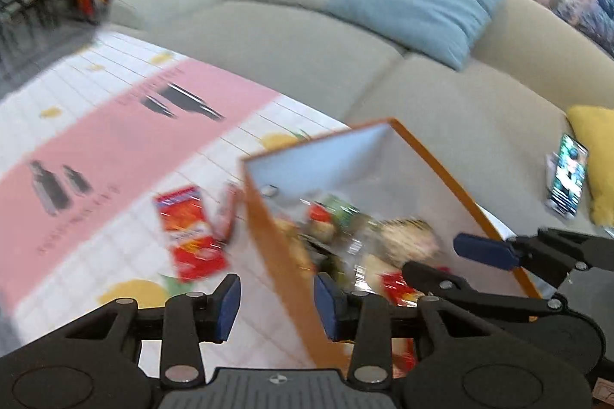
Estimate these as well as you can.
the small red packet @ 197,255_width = 2 inches
